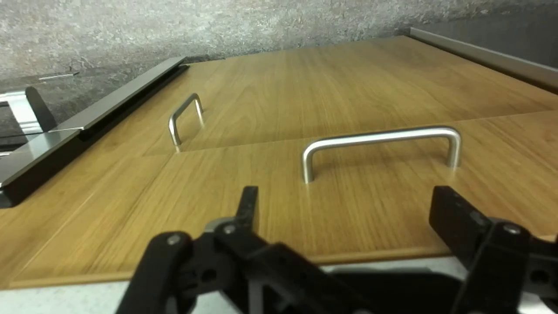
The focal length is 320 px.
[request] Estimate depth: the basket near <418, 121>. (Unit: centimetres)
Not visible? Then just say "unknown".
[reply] unknown
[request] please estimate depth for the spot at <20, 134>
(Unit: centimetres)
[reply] 40.8 cm.
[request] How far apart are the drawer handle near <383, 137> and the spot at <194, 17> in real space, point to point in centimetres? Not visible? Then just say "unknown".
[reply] 82.7 cm.
